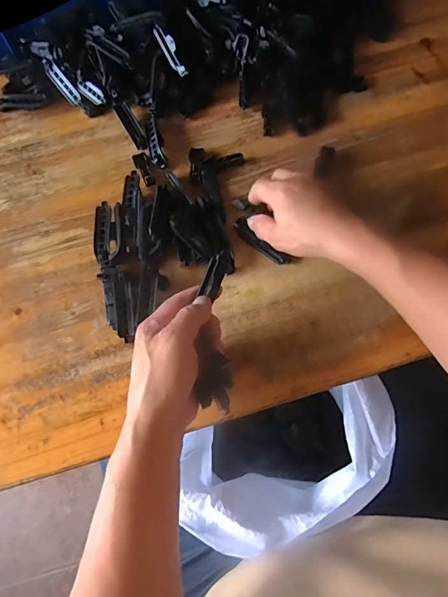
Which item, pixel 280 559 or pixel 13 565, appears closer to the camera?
pixel 280 559

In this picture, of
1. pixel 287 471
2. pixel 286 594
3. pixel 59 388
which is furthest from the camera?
pixel 287 471

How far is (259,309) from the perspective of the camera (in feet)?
1.434

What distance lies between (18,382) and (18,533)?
95.0 centimetres

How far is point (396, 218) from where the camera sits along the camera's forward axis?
0.489 metres

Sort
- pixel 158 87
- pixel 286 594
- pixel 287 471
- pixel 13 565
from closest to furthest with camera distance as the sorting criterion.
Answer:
1. pixel 286 594
2. pixel 158 87
3. pixel 287 471
4. pixel 13 565

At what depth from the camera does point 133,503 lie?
297 mm

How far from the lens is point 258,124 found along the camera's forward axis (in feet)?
1.734

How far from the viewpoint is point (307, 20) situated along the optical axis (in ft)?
1.784

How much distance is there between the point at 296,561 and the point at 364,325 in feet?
0.791

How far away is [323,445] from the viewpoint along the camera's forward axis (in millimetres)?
660

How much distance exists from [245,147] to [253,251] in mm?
151

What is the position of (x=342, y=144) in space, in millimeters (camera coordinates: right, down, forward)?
(150, -194, 510)

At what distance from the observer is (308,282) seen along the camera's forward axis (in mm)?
445

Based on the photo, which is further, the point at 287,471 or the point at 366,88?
the point at 287,471

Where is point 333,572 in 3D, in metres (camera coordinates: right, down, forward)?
(0.090, 0.225, 0.332)

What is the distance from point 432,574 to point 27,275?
1.529 feet

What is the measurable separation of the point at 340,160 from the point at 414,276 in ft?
0.746

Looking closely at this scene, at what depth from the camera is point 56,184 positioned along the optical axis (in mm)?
507

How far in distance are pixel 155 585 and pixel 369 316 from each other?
1.008 ft

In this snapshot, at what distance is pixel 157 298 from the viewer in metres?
0.435

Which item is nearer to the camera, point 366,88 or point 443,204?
point 443,204

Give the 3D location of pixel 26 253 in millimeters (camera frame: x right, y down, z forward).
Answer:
(-232, -53, 474)
